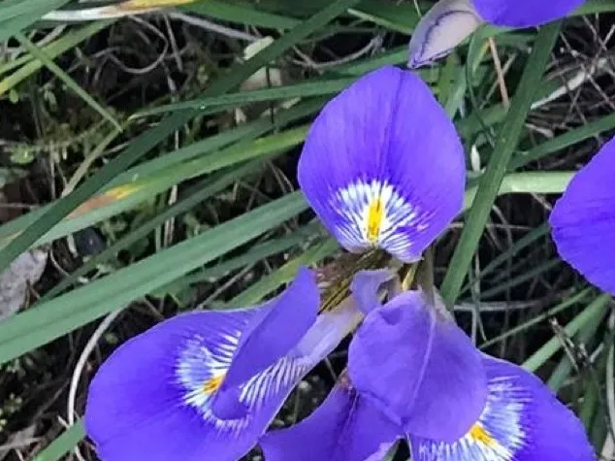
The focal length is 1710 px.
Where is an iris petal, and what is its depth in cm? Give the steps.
Location: (194, 381)
Opposite edges: (96, 444), (354, 302)
Size in the image = sqrt((354 - 96)^2 + (444 - 302)^2) = 294 px
Actual size: about 4.3 cm
Depth = focal length * actual size / size in the image = 1710 * 4.3 / 294 = 25.0 cm
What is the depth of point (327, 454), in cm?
23.9
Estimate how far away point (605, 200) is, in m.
0.231
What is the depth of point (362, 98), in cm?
22.2
